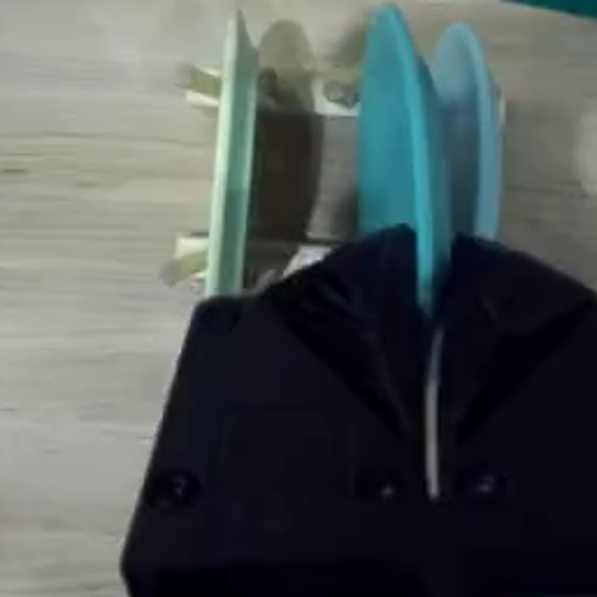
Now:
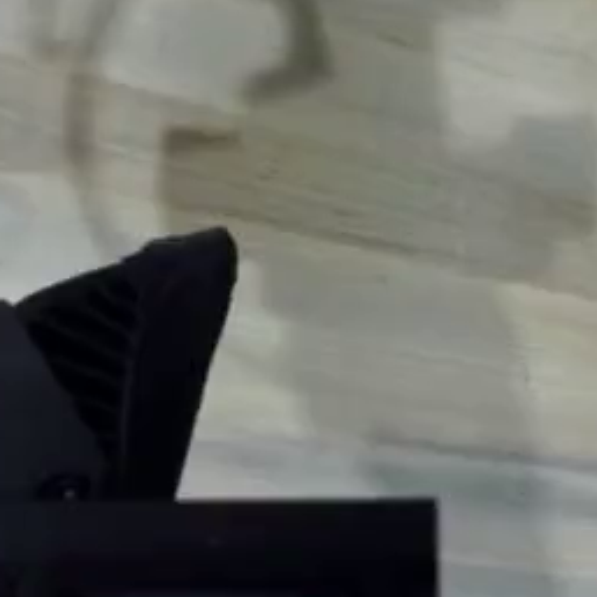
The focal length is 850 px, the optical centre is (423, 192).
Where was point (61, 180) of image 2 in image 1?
out of view
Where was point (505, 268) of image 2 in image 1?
out of view
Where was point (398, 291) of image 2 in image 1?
out of view
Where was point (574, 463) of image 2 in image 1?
out of view
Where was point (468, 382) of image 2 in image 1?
out of view
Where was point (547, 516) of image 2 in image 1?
out of view
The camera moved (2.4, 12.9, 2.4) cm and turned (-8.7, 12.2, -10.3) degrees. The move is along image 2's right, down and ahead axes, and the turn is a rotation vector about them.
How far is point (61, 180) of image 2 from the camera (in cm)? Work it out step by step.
Match in image 1: out of view, so can't triangulate
Estimated depth ≈ 34.2 cm
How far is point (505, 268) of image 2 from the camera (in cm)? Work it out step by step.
Match in image 1: out of view, so can't triangulate
Estimated depth ≈ 39.2 cm
